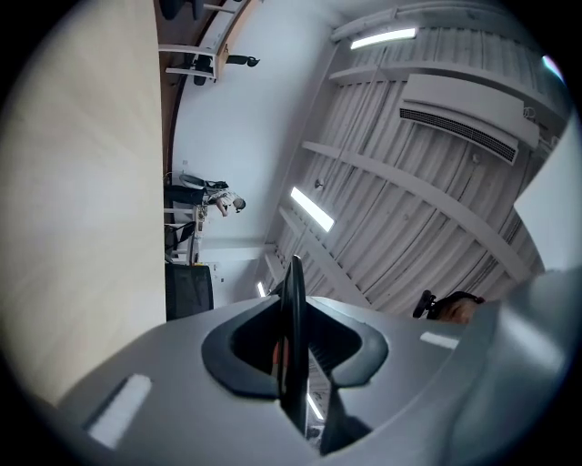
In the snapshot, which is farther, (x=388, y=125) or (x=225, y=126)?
(x=225, y=126)

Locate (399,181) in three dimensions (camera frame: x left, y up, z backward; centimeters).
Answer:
(-129.5, 58.4, -133.3)

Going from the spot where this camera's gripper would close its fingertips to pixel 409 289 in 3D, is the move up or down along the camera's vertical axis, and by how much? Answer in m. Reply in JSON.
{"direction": "down", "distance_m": 0.746}

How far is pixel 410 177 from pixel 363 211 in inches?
36.93

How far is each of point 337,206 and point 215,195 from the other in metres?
2.242

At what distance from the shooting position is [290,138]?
9.205ft

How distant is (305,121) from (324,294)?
3.905m

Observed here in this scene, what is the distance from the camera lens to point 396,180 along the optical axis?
53.91 inches

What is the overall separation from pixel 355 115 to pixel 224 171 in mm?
2908

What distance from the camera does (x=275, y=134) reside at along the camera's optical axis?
8.624ft

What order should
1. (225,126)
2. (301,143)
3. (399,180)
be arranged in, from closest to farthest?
(399,180), (225,126), (301,143)

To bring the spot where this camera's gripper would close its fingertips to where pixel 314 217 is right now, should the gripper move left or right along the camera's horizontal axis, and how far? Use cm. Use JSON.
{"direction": "right", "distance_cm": 36.1}

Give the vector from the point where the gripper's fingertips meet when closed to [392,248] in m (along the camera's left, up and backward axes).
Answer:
(-1.425, -0.193, -1.564)

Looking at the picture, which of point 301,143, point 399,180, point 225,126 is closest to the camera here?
point 399,180

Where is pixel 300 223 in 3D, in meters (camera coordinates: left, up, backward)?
(-0.238, 0.175, -3.332)

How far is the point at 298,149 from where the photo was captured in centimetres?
302.4

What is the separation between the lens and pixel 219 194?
87.99 inches

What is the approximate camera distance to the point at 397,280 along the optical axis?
1.576m

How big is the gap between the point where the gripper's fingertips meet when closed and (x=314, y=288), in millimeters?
3209

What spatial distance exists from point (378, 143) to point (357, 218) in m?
1.307

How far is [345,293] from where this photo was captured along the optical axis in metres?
2.009

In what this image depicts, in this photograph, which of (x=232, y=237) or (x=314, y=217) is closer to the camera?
(x=314, y=217)

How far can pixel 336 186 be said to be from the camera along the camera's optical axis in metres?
2.559

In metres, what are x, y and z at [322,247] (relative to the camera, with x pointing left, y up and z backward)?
(-0.652, -0.341, -2.780)

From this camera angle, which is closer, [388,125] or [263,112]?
[388,125]

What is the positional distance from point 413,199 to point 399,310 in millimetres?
1554

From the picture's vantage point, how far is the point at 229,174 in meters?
2.736
